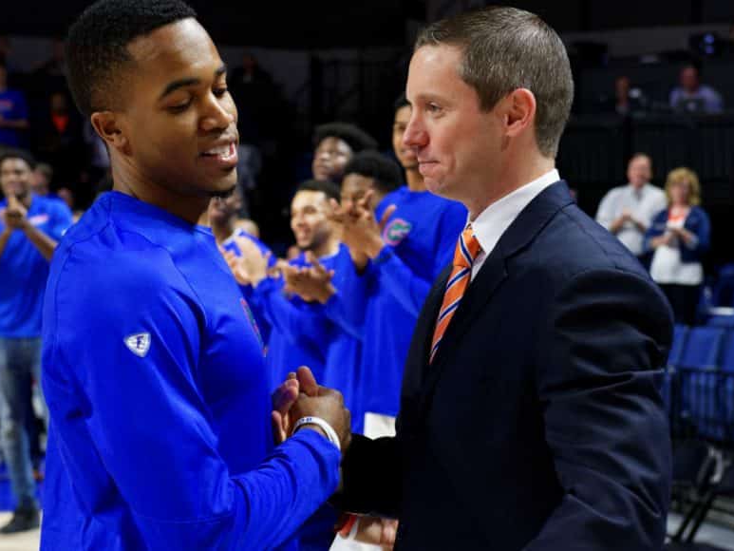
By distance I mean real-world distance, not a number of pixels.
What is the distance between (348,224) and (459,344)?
2.55 meters

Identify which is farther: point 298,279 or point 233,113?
point 298,279

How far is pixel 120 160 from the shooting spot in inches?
78.0

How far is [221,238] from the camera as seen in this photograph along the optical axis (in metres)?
6.14

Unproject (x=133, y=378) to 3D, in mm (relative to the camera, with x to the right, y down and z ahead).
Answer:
(-352, 155, 1700)

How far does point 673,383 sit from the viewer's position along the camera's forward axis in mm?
7903

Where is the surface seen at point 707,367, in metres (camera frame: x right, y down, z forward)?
(2.59, 0.70, 8.72)

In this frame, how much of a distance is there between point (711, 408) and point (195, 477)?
6476mm

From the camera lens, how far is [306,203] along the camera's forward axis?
611 centimetres

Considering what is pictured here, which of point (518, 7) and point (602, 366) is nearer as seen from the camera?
point (602, 366)

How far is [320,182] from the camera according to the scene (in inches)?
244

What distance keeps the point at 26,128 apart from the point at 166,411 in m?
11.2

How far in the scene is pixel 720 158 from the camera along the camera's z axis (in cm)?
1214

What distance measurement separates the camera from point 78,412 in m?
1.84

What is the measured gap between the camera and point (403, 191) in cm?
496

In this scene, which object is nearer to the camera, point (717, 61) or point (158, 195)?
point (158, 195)

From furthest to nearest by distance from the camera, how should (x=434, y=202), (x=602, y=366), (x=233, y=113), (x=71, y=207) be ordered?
(x=71, y=207), (x=434, y=202), (x=233, y=113), (x=602, y=366)

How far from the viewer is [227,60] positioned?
55.1ft

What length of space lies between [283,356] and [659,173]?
7.67 metres

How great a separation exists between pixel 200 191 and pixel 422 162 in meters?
0.40

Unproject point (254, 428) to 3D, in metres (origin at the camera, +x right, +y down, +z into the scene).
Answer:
(-0.20, 0.27, 1.97)

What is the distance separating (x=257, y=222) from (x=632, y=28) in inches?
243

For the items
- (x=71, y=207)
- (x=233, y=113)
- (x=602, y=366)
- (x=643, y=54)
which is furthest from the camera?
(x=643, y=54)
